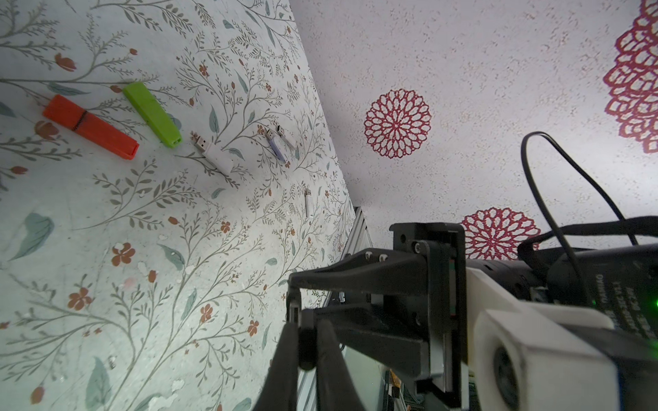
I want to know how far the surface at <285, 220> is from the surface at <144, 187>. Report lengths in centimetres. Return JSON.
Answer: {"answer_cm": 21.3}
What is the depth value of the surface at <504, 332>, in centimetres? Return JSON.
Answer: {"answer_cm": 7.7}
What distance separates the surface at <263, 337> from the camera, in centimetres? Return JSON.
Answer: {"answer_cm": 30.1}
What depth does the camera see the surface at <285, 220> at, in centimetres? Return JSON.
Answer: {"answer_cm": 38.8}
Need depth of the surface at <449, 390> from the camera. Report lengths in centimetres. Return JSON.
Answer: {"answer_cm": 13.1}
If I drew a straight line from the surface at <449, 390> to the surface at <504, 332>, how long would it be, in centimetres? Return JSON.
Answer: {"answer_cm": 8.1}
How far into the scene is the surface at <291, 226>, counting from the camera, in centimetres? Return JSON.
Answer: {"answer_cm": 40.0}
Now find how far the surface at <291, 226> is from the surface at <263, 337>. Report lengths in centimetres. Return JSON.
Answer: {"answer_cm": 16.2}
